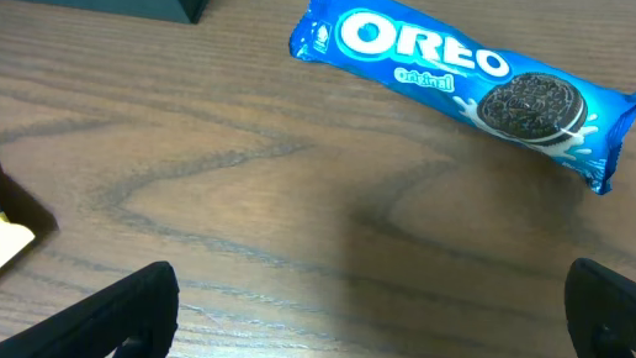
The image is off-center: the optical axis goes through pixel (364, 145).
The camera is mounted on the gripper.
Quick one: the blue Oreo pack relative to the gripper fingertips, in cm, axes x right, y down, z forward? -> [7.9, -5.3, 9.1]
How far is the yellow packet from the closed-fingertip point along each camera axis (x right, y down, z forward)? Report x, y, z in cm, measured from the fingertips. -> [-17.0, 0.9, 9.2]
